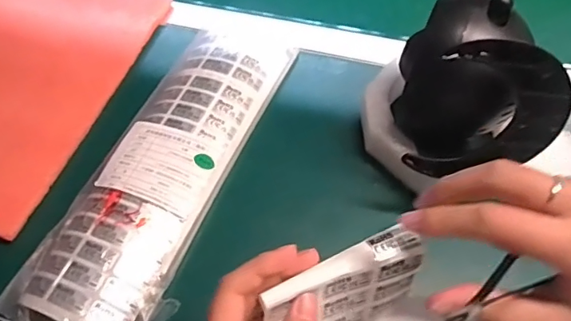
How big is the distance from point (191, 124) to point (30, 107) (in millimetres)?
180

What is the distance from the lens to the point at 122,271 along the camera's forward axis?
1.255 ft

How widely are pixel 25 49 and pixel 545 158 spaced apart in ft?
1.75

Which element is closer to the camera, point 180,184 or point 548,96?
point 548,96

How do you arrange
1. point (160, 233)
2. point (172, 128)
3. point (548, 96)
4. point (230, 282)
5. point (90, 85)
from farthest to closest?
1. point (90, 85)
2. point (172, 128)
3. point (160, 233)
4. point (548, 96)
5. point (230, 282)

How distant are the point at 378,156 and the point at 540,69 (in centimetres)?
15.1

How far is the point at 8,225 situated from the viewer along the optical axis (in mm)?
413

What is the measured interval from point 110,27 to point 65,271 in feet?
0.98

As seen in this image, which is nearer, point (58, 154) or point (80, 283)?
point (80, 283)

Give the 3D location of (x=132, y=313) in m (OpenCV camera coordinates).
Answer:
(-0.117, 0.115, 0.374)

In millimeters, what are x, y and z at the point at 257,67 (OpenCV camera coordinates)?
(-30, -95, 502)

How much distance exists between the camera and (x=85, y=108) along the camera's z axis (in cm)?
49.7

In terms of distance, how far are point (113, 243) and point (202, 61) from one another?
8.21 inches

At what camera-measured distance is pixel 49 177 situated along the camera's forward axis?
0.45 m

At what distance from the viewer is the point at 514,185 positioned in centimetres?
24.6

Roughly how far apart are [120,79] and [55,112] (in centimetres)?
7.6

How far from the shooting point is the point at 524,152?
38.5 cm

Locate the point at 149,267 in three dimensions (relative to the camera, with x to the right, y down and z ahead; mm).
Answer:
(-109, 85, 391)

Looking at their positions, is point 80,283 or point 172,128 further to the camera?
point 172,128

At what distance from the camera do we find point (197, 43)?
0.53 metres

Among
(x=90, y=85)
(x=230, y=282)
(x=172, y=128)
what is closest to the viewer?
(x=230, y=282)

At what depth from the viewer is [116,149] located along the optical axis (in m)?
0.45

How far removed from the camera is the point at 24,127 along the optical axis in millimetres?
476
